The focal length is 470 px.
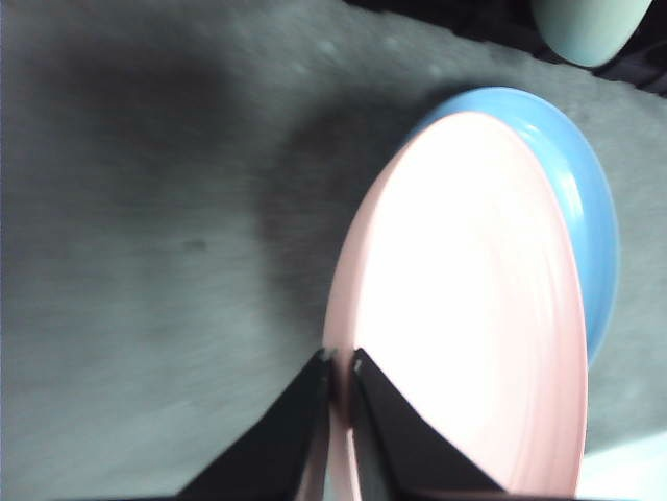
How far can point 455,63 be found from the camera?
0.30 m

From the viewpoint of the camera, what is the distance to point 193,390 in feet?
0.72

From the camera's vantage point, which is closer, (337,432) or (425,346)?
(337,432)

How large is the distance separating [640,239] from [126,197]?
0.39 m

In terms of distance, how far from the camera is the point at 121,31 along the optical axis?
0.21 meters

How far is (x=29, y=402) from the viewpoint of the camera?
7.45 inches

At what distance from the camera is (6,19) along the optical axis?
7.45 inches

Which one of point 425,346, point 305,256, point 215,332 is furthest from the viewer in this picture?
point 305,256

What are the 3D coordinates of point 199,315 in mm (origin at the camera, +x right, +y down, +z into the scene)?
(-66, 30, 222)

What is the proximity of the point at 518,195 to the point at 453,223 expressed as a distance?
0.154 feet

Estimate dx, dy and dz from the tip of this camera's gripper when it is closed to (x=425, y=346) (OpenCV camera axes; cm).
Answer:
(3.0, 0.5, 5.1)

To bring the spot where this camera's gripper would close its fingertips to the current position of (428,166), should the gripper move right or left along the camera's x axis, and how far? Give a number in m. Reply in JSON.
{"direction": "right", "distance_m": 0.031}

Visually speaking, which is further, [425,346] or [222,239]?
[222,239]

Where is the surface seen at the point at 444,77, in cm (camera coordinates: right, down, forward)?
(6.4, -10.8, 29.6)

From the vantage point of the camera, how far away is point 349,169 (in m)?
0.26

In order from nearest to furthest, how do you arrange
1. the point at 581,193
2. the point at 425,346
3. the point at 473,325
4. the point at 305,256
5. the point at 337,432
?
the point at 337,432, the point at 425,346, the point at 473,325, the point at 305,256, the point at 581,193

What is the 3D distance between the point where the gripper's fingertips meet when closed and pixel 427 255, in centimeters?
7.1

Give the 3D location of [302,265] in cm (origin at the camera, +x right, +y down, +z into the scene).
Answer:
(-2.0, 0.8, 24.8)

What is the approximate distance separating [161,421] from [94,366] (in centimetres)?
3.8

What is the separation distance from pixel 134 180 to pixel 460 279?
0.484ft

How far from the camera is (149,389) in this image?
211 millimetres

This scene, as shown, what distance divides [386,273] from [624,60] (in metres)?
0.31

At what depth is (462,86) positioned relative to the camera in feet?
0.99

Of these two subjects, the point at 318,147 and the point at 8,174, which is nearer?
the point at 8,174

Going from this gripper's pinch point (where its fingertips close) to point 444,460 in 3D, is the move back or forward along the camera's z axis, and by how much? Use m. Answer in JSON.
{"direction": "back", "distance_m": 0.049}

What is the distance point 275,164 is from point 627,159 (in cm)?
30.4

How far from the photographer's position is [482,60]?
31.1 centimetres
